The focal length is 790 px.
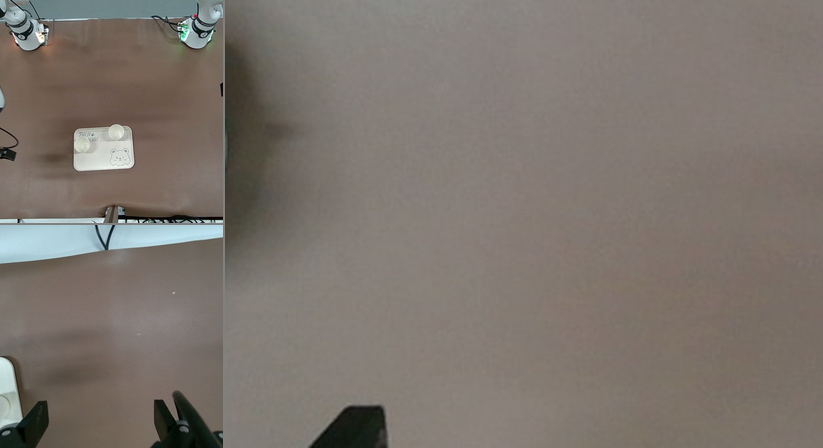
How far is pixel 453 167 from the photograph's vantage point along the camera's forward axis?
605 millimetres

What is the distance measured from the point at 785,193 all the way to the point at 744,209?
33 millimetres

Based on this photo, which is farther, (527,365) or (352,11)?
(527,365)

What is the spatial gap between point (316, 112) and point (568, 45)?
0.194 m

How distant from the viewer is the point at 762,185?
1.858ft

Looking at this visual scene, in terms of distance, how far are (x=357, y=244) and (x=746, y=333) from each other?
1.013ft

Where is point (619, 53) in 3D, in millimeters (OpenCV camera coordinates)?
(68, -122, 555)

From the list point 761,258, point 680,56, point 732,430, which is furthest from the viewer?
point 732,430

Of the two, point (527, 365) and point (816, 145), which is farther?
point (527, 365)

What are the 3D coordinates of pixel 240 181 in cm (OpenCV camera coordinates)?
(-21.0, -3.4, 63.8)

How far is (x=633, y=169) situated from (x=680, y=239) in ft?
0.215

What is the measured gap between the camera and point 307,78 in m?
0.603

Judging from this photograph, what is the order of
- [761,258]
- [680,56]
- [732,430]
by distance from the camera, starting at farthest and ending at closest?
[732,430], [761,258], [680,56]

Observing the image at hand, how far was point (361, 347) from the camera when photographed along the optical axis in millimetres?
666

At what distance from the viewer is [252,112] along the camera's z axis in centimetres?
61.9

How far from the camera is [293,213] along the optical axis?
0.639 meters

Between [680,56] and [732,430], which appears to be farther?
[732,430]

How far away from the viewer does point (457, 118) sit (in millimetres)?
592

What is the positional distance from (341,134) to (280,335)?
0.175m

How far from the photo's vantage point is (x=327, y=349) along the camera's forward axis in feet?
2.202

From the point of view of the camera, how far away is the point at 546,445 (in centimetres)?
66.5

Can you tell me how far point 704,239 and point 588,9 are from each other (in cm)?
19.2

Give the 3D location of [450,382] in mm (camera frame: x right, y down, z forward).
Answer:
(-55, 125, 662)
